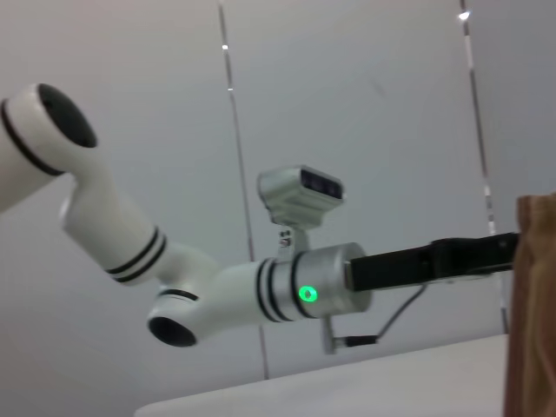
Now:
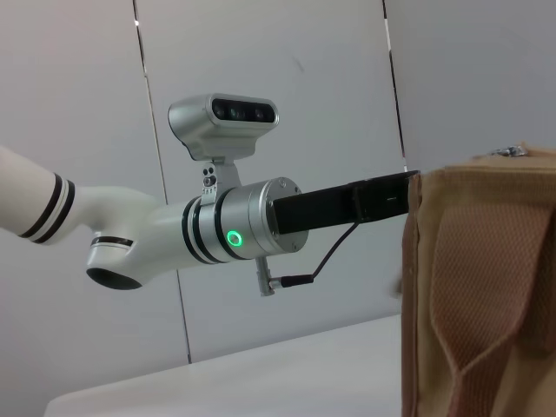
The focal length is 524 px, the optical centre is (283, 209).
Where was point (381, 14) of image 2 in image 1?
[461, 31]
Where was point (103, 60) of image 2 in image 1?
[192, 84]
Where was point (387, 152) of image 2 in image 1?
[468, 171]
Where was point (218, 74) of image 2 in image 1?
[298, 95]
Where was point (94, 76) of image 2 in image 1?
[183, 99]
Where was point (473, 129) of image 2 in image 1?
out of view
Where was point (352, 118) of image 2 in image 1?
[431, 137]
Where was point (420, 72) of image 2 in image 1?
[503, 90]
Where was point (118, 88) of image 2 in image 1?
[205, 110]
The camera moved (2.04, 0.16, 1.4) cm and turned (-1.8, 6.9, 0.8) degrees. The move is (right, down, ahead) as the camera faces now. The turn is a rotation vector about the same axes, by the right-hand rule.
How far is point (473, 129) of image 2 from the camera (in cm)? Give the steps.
Same point in image 1: out of view, so can't triangulate
Depth by eye ~ 75.6 cm
